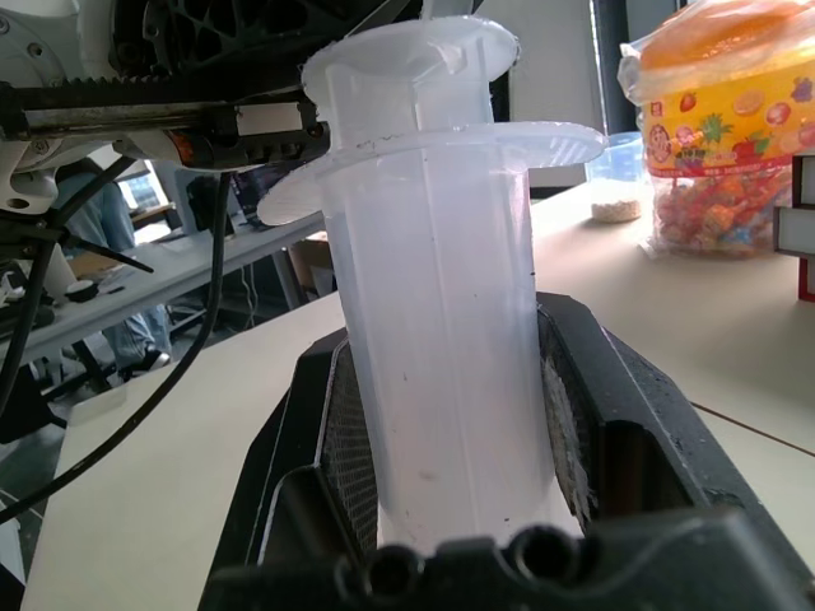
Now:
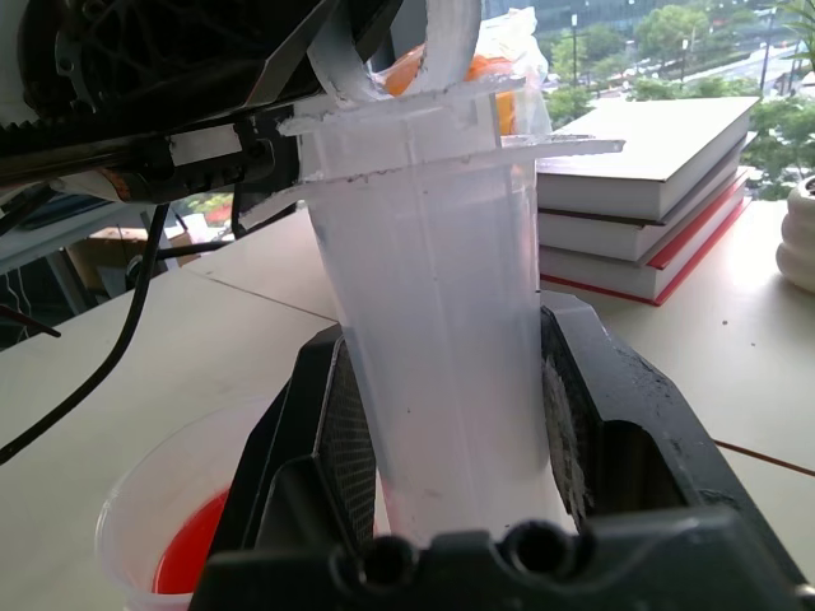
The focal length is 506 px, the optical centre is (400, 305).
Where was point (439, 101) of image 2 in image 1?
moved
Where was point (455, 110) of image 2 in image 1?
moved
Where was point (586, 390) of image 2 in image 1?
on the gripper
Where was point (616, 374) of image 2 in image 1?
on the gripper
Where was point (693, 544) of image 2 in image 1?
on the gripper
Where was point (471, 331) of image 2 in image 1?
moved
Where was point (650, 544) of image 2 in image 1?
on the gripper
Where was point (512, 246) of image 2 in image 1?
moved
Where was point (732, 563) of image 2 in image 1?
on the gripper
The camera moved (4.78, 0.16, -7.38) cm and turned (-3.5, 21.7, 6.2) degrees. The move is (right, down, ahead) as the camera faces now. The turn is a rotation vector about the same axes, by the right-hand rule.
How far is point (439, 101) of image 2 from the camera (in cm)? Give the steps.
Match in image 1: it moved, so can't triangulate
Depth ≈ 6.6 cm
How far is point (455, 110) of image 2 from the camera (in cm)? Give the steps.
Match in image 1: it moved, so can't triangulate
Depth ≈ 6.6 cm
